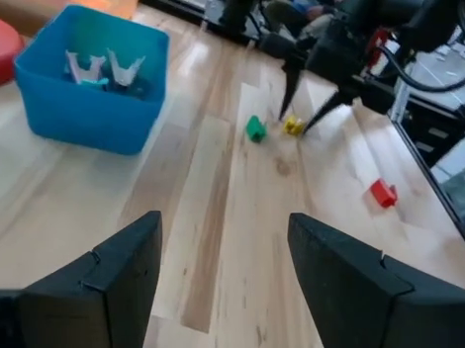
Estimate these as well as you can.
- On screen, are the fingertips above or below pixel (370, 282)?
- above
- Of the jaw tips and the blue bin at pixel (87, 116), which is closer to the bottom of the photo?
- the jaw tips
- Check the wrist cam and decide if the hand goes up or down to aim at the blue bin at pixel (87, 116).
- up
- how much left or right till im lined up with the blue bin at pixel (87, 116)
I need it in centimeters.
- left by 10.8 cm
